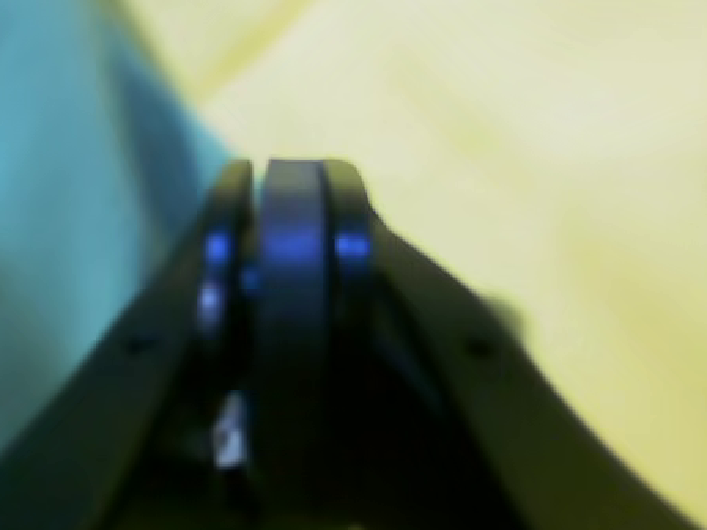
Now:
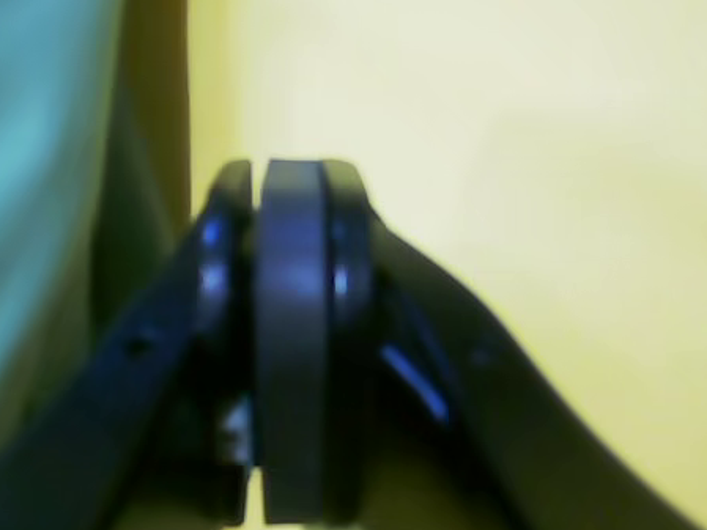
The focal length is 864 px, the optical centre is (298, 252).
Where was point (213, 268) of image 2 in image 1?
on the gripper
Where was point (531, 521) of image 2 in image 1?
on the gripper
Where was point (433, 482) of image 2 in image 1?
on the gripper
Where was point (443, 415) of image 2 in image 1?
on the gripper
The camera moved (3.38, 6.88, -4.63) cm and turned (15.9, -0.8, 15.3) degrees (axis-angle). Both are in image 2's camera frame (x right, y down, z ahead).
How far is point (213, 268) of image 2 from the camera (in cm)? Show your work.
In image 1: it moves with the camera, so can't triangulate
Depth by eye: about 9.4 cm
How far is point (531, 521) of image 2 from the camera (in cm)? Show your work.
In image 1: it moves with the camera, so can't triangulate
Depth by eye: about 6.2 cm
